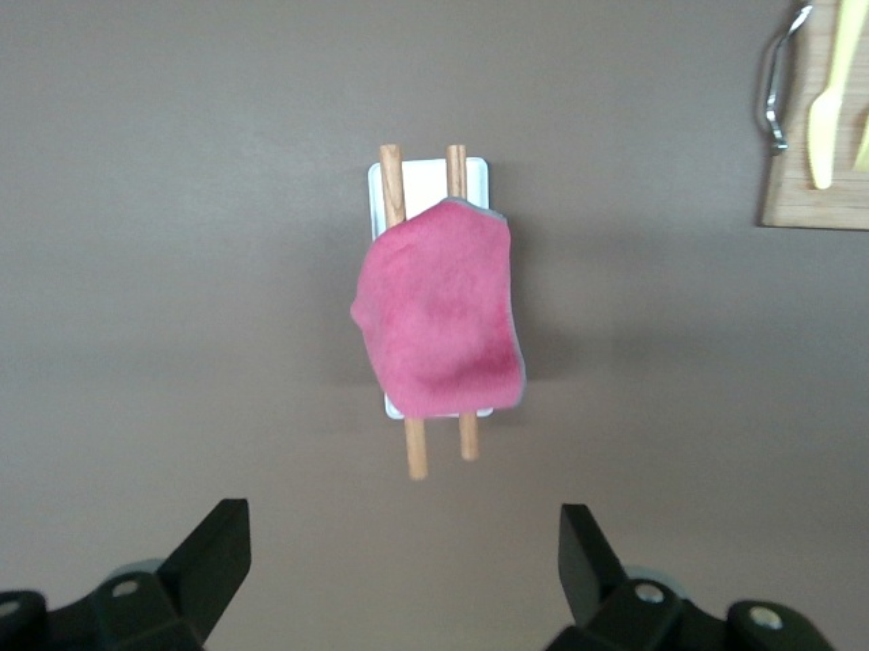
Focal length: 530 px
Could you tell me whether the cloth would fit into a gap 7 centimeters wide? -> no
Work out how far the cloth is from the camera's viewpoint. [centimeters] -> That's 37.1 centimeters.
